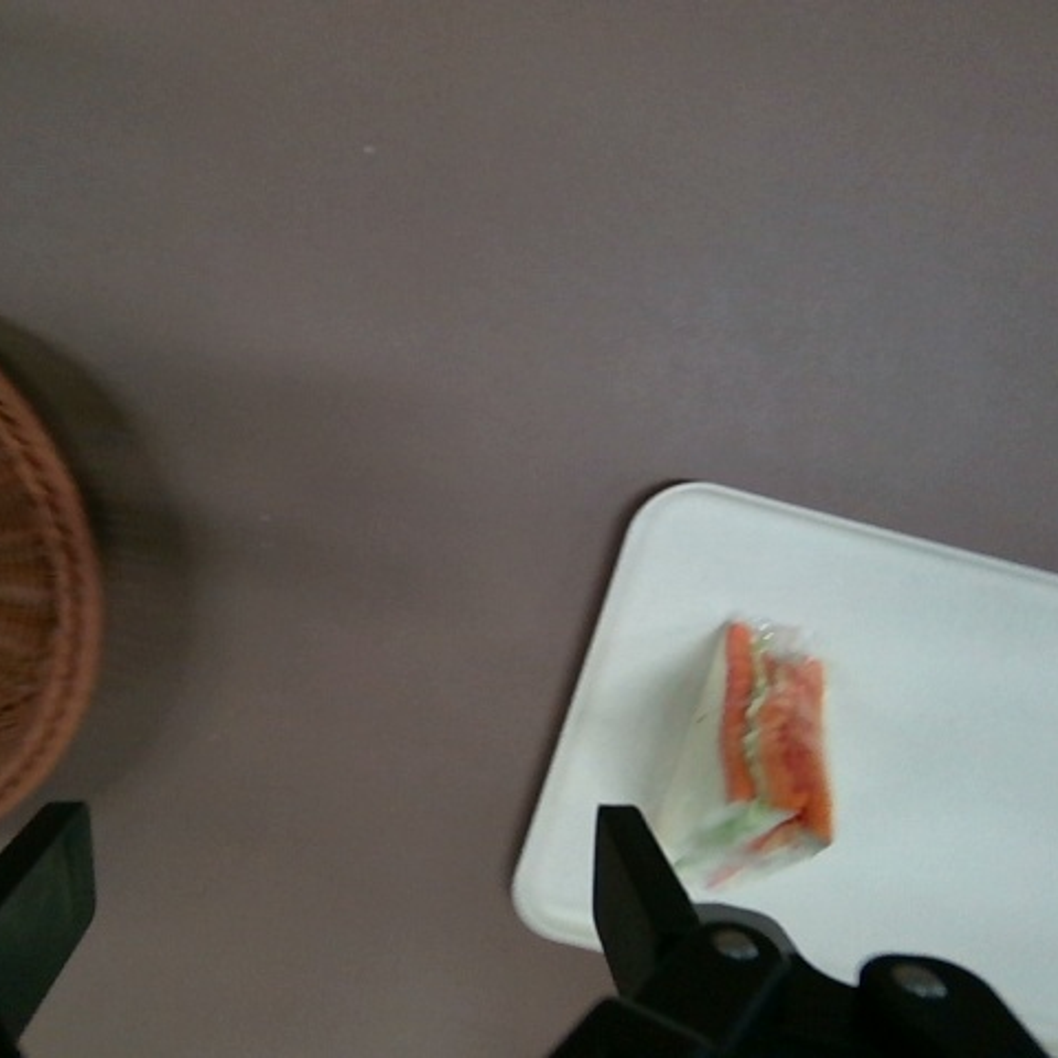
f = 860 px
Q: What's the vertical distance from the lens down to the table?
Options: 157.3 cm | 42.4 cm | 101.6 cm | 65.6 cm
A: 42.4 cm
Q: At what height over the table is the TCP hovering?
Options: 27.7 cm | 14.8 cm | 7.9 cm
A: 27.7 cm
